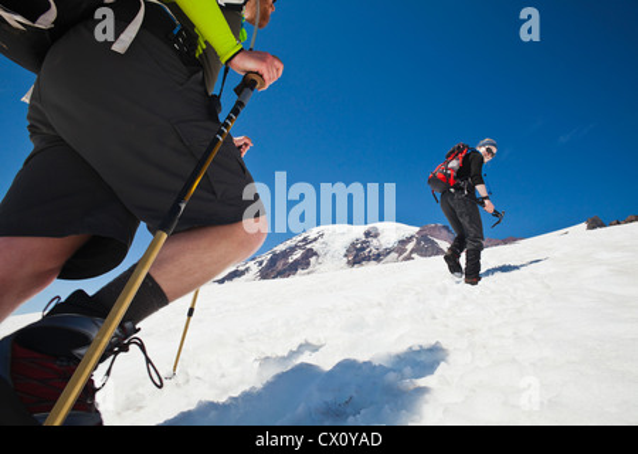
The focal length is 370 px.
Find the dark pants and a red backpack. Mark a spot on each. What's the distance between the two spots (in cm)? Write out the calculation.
Dark pants: at (464, 229), depth ≈ 329.4 cm
Red backpack: at (448, 169), depth ≈ 335.5 cm
Gap across the image ≈ 55.7 cm
Depth gap = 335.5 - 329.4 = 6.1 cm
Distance = sqrt(gap across the image^2 + depth gap^2) = sqrt(55.7^2 + 6.1^2) = 56.0 cm
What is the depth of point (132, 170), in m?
1.07
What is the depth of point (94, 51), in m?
1.03
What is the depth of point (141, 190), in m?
1.09
